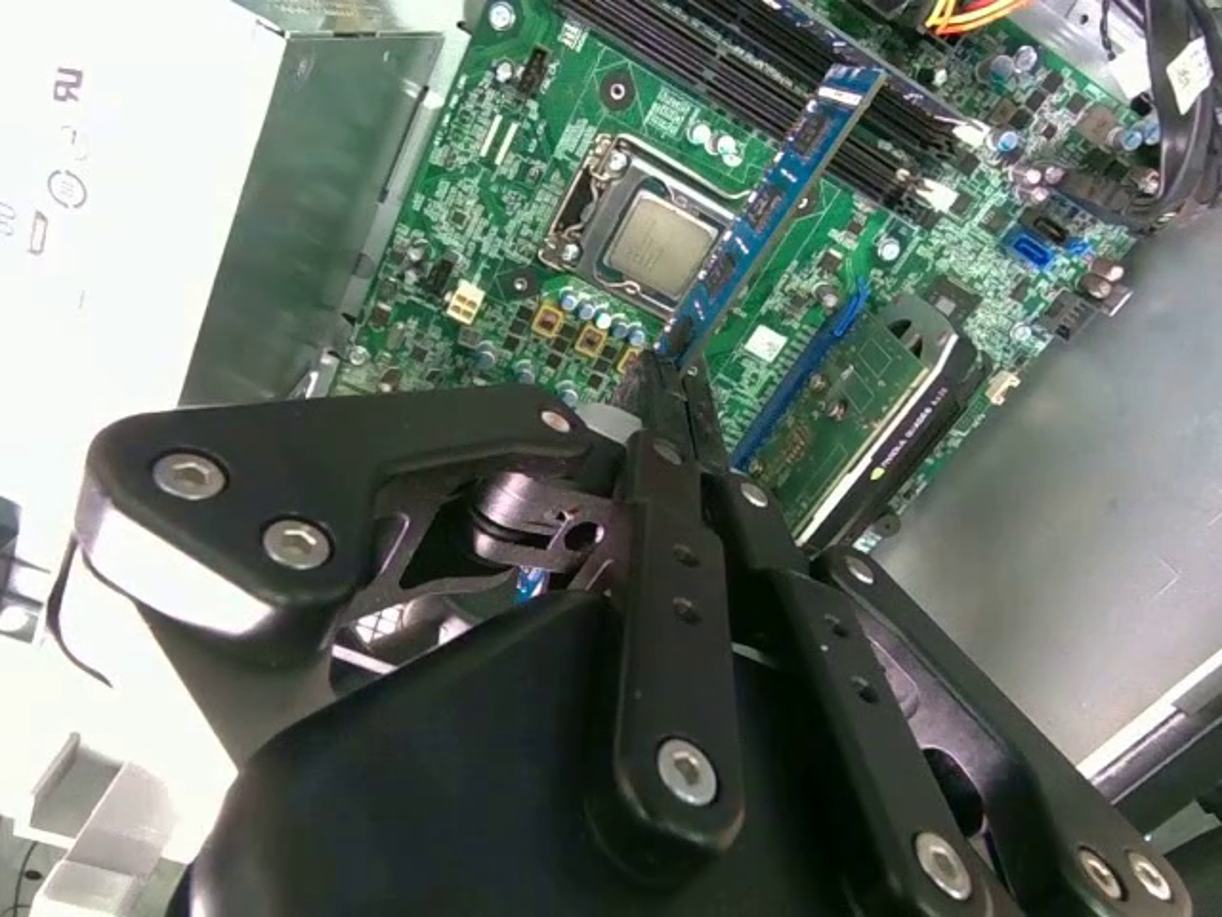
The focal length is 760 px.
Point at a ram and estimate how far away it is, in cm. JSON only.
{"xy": [774, 191], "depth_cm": 17.6}
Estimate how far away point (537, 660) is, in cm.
8.0
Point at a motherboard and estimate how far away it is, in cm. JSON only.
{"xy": [518, 191], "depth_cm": 26.8}
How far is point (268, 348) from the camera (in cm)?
20.8
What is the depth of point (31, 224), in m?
0.133
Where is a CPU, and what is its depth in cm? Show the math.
Location: (659, 237)
Opposite edges: (639, 284), (680, 209)
Span in the image = sqrt((680 - 639)**2 + (284 - 209)**2) = 85 px
True span ~ 3.0 cm
Distance from the camera = focal length * true span / span in the image = 760 * 3.0 / 85 = 26.8 cm
